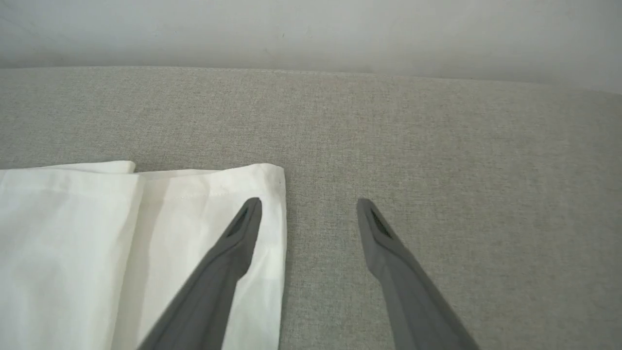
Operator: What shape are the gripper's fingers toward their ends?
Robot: Long and tapered, with blunt tips
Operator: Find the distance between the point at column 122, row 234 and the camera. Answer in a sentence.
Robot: Looking through the camera, the point at column 122, row 234 is about 0.174 metres away.
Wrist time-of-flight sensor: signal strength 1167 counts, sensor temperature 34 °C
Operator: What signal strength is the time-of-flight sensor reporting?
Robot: 1167 counts
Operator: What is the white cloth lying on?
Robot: The white cloth is lying on a grey, woven-looking surface.
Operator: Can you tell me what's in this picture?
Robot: Two dark gripper fingers reach over a grey, fabric-textured surface with folded white cloth on the left and a pale wall-like area along the top.
